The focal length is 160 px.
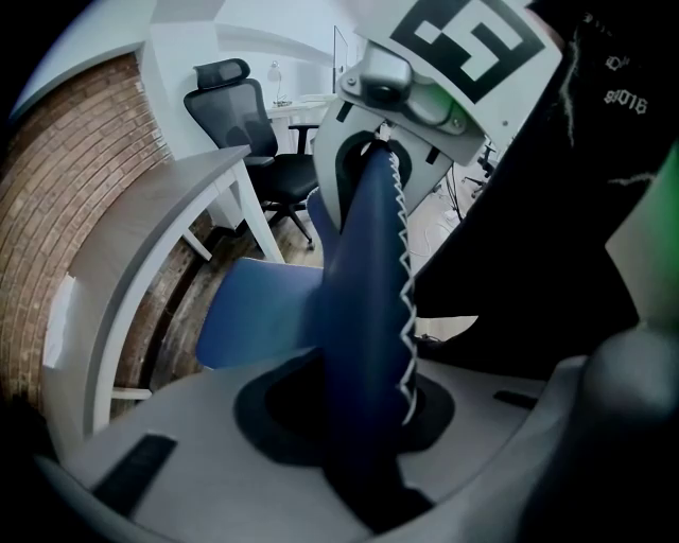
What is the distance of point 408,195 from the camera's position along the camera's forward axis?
113mm

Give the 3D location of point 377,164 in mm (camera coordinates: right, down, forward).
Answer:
(28, -79, 104)

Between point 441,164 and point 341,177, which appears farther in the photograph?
point 341,177

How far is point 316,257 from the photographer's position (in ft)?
3.418

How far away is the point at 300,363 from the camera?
0.096 m

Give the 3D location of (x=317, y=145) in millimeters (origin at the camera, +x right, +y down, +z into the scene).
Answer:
(-16, -93, 100)

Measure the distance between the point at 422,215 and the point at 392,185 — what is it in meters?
1.432

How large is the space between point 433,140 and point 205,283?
4.314ft

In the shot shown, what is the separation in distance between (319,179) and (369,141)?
0.050 m

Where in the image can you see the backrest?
(366, 308)

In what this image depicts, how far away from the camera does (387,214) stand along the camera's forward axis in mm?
97

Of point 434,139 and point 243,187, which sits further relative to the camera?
point 243,187

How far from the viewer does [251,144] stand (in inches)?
28.51

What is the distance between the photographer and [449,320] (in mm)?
820

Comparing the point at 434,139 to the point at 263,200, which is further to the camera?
the point at 263,200

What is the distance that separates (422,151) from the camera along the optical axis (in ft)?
0.287

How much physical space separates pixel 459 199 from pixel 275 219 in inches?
74.38

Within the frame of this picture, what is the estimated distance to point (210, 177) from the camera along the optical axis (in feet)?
0.878
